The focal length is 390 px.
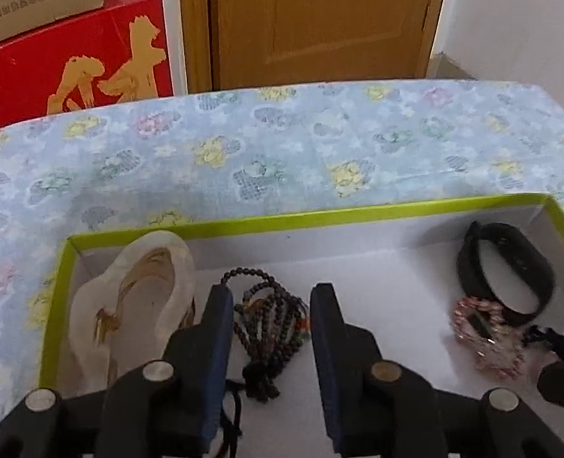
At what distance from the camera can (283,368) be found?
0.167 metres

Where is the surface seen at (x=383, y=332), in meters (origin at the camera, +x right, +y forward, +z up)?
(0.049, 0.182, -0.051)

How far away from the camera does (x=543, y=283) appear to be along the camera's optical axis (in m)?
0.187

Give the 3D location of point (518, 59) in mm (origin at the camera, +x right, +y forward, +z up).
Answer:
(799, 1049, 543)

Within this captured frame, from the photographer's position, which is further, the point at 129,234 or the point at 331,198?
the point at 331,198

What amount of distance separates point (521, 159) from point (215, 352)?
0.977ft

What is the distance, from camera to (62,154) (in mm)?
253

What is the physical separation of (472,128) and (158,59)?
572mm

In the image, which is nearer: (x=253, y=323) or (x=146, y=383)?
(x=146, y=383)

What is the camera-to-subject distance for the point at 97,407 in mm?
74

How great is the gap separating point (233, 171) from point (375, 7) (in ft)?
3.313

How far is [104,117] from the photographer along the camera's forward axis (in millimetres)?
283

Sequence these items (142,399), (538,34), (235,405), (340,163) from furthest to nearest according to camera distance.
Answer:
(538,34) → (340,163) → (235,405) → (142,399)

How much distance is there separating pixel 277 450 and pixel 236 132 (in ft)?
0.690

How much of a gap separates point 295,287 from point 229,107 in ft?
0.547

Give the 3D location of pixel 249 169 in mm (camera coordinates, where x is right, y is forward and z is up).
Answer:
(-21, 251, 38)

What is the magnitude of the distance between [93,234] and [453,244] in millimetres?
194

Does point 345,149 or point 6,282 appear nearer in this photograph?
point 6,282

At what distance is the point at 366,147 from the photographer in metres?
0.274

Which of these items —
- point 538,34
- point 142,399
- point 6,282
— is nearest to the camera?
point 142,399

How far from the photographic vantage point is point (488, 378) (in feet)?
0.543

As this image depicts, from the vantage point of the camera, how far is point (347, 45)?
1.049 metres

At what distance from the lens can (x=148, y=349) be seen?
17.1 cm
